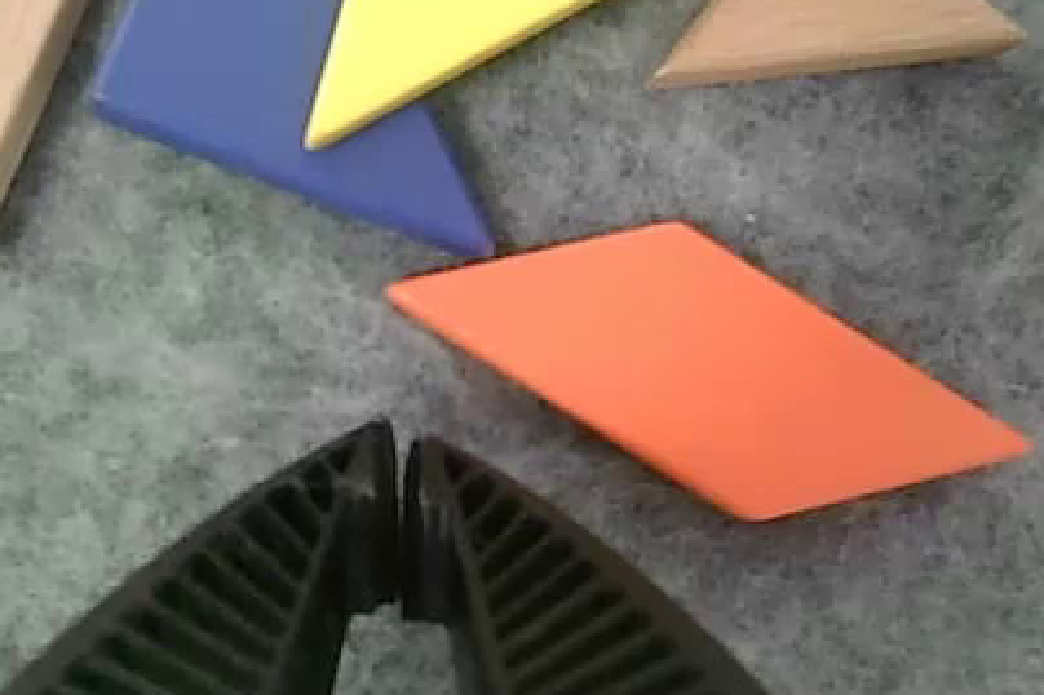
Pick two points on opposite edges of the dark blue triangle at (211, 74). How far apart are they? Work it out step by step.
Physical size ≈ 2.6 cm
Edges: (113, 122), (334, 15)
Apparent size = √((334 - 113)² + (122 - 15)²) = 246 px
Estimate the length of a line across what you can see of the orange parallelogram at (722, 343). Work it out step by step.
Physical size ≈ 2.5 cm
Edges: (649, 461), (765, 274)
Apparent size = √((765 - 649)² + (461 - 274)²) = 220 px
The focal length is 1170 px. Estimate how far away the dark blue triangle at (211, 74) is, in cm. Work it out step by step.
Distance from the camera = focal length × physical size / apparent size = 1170 × 2.6 / 246 = 12.4 cm
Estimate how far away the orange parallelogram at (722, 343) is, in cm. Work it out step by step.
Distance from the camera = focal length × physical size / apparent size = 1170 × 2.5 / 220 = 13.3 cm
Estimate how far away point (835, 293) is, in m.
0.14
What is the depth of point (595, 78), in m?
0.14
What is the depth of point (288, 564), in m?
0.10
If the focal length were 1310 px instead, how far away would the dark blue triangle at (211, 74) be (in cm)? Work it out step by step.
Distance from the camera = focal length × physical size / apparent size = 1310 × 2.6 / 246 = 13.8 cm
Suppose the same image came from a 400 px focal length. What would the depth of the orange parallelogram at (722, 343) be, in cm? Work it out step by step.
Distance from the camera = focal length × physical size / apparent size = 400 × 2.5 / 220 = 4.5 cm
